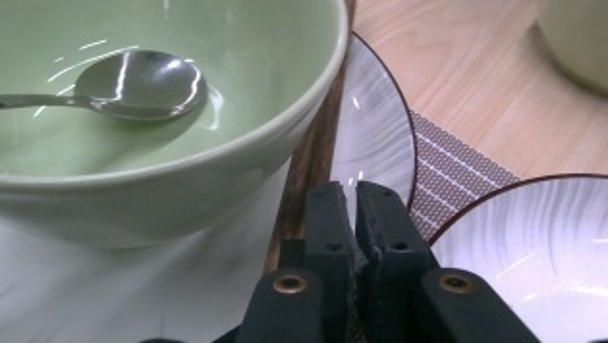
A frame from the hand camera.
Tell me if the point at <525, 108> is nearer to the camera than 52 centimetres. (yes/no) Yes.
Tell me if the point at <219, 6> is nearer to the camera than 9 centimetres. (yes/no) No.
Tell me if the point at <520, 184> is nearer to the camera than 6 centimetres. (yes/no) No.
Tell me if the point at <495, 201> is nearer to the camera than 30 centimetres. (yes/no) Yes.
